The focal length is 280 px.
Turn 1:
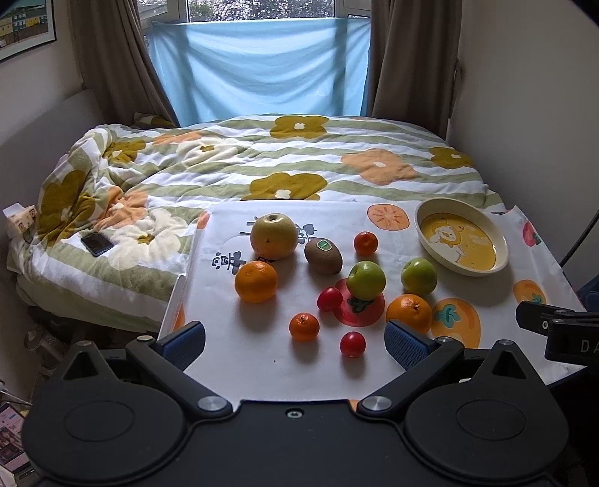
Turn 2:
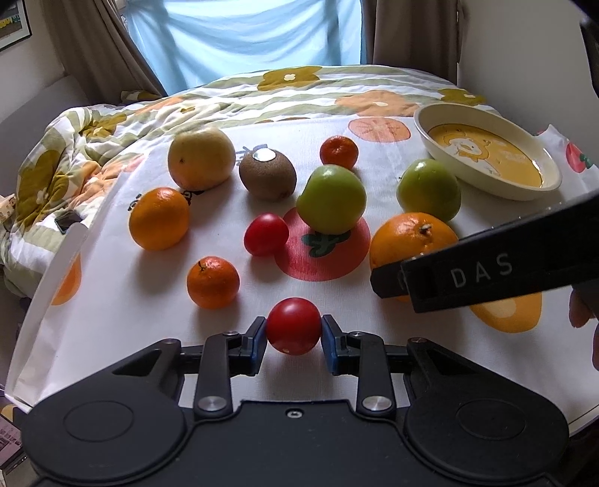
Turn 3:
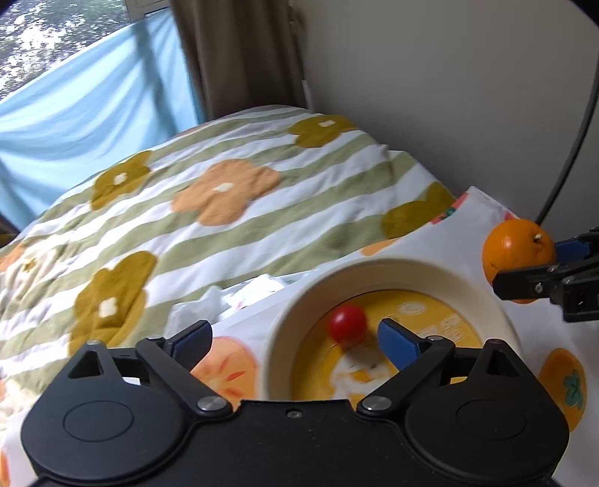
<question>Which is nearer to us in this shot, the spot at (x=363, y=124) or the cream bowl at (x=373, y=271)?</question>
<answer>cream bowl at (x=373, y=271)</answer>
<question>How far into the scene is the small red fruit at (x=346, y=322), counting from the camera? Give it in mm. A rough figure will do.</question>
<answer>201</answer>
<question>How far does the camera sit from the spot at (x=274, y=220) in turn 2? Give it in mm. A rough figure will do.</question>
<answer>208</answer>
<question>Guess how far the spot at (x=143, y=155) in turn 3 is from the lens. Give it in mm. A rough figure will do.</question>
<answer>884</answer>
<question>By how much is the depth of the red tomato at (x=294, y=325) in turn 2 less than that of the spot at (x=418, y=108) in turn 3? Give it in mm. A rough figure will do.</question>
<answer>607</answer>
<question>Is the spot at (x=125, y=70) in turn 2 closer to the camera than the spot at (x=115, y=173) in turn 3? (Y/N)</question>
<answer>N</answer>
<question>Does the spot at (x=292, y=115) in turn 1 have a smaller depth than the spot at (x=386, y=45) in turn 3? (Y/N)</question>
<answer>N</answer>
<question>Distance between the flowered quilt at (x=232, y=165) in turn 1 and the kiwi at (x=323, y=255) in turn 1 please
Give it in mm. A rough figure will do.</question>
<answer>781</answer>
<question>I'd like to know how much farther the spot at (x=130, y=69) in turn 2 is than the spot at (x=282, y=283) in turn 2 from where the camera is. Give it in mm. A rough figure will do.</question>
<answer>937</answer>
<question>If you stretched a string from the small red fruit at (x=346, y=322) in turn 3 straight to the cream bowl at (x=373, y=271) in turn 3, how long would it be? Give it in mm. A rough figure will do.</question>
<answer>55</answer>
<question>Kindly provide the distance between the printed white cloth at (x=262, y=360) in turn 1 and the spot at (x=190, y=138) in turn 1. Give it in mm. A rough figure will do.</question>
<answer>1121</answer>
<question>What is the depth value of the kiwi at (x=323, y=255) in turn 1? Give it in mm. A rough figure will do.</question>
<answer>399</answer>
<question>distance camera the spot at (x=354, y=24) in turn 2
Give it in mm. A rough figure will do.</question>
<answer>1109</answer>
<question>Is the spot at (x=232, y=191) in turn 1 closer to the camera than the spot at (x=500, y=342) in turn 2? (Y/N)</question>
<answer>N</answer>
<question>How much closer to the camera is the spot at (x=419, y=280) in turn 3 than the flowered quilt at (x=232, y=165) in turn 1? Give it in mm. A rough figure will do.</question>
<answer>803</answer>
